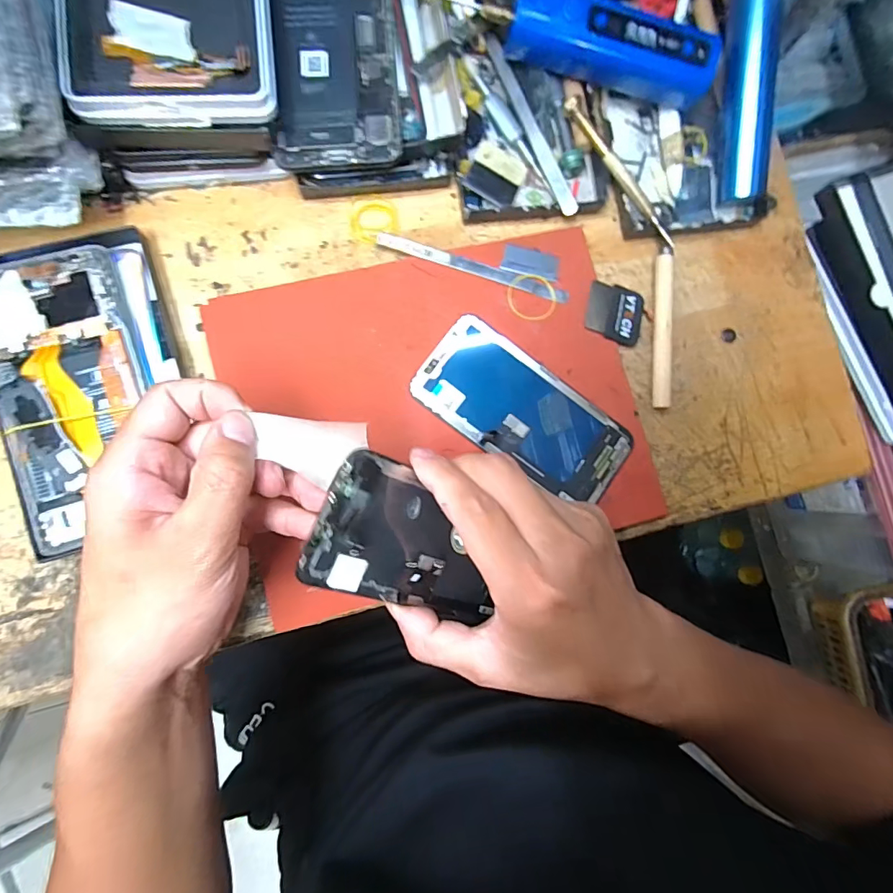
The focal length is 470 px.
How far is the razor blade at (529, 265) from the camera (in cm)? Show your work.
Edges: (502, 255), (559, 269)
Real size across the view: about 3.9 cm
Size in the image = sqrt((559 - 502)^2 + (269 - 255)^2) = 59 px
Distance from the camera = focal length * real size / size in the image = 470 * 3.9 / 59 = 31.1 cm
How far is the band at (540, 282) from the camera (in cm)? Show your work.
Edges: (507, 301), (557, 301)
Real size across the view: about 3.3 cm
Size in the image = 557 - 507 = 50 px
Distance from the camera = focal length * real size / size in the image = 470 * 3.3 / 50 = 31.0 cm
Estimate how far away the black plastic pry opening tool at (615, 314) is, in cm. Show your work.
Edges: (586, 307), (642, 321)
Real size across the view: about 3.9 cm
Size in the image = sqrt((642 - 586)^2 + (321 - 307)^2) = 58 px
Distance from the camera = focal length * real size / size in the image = 470 * 3.9 / 58 = 31.6 cm
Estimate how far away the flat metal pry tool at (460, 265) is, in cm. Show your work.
Edges: (377, 235), (568, 295)
Real size across the view: about 13.0 cm
Size in the image = sqrt((568 - 377)^2 + (295 - 235)^2) = 200 px
Distance from the camera = focal length * real size / size in the image = 470 * 13.0 / 200 = 30.6 cm
